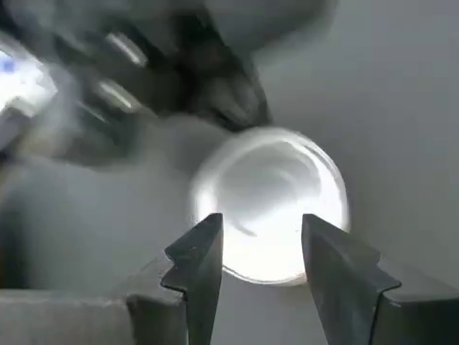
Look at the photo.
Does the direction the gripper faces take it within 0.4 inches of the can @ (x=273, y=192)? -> no
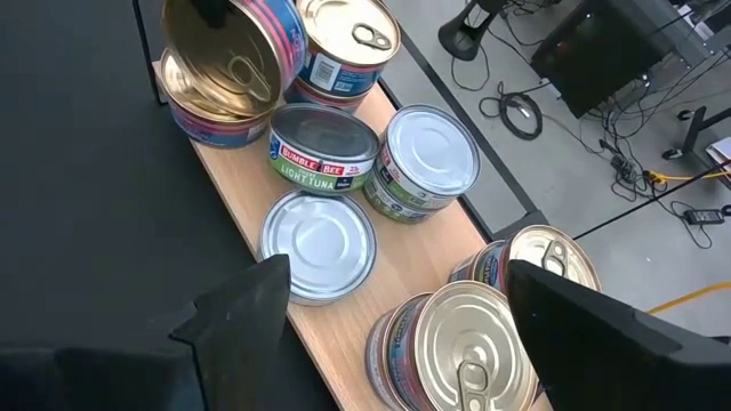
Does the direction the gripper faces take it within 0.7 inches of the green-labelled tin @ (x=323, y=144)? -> no
